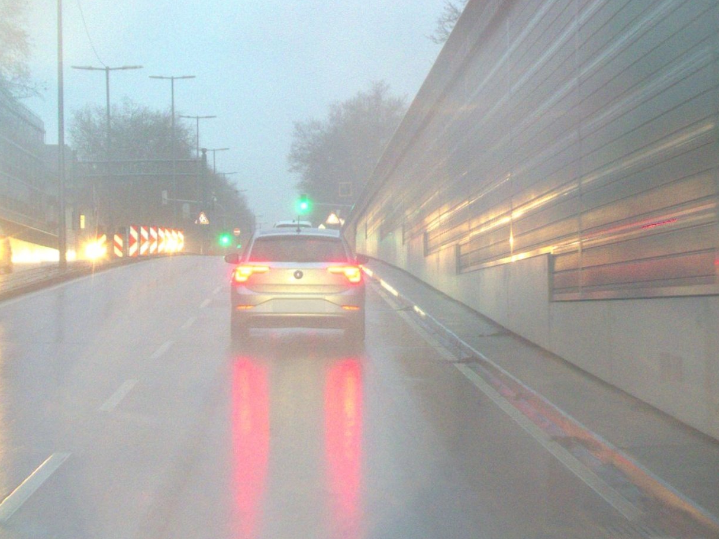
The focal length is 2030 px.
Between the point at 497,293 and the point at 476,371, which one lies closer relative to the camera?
the point at 476,371

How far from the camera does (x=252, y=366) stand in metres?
24.3

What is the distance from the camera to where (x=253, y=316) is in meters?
24.4

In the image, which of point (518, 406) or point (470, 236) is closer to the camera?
point (518, 406)

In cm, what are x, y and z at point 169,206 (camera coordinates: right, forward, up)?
(-716, 7616, 237)

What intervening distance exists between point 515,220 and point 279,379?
409 centimetres

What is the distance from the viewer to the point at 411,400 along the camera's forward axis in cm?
2429

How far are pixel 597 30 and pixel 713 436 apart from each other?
6.10 meters

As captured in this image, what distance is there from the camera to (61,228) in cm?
6414

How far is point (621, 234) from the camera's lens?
1733cm

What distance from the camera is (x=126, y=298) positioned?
64565 millimetres

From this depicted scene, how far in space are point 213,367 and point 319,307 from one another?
1462 mm

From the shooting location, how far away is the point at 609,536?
33.9 ft

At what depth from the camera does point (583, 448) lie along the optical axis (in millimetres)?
14114

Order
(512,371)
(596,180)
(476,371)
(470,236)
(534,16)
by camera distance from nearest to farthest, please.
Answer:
(596,180) → (512,371) → (476,371) → (534,16) → (470,236)

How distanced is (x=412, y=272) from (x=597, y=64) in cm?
617

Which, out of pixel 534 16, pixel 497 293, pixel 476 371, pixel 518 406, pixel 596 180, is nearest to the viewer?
pixel 518 406

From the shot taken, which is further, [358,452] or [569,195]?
[358,452]

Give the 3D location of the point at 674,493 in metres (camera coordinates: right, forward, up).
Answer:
(1.73, 11.20, -1.22)

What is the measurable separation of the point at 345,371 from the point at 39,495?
1299cm

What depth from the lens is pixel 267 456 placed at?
24.4m

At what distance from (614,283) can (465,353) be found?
21.5 ft

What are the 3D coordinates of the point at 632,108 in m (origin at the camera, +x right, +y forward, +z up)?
(2.23, 16.61, 1.31)
